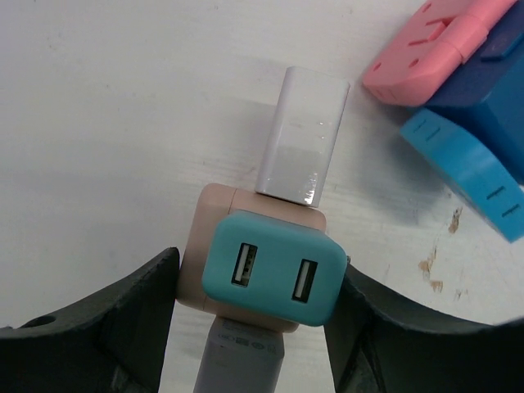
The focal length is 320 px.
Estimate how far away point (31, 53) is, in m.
0.191
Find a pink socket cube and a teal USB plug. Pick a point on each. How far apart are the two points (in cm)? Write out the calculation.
Pink socket cube: at (446, 30), depth ~ 14.1 cm
Teal USB plug: at (272, 266), depth ~ 10.1 cm
Gap across the image ~ 12.4 cm
Depth gap = 14.1 - 10.1 = 4.0 cm
Total distance = sqrt(gap across the image**2 + depth gap**2) = sqrt(12.4**2 + 4.0**2) = 13.0 cm
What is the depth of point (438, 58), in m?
0.139
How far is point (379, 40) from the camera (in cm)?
19.4
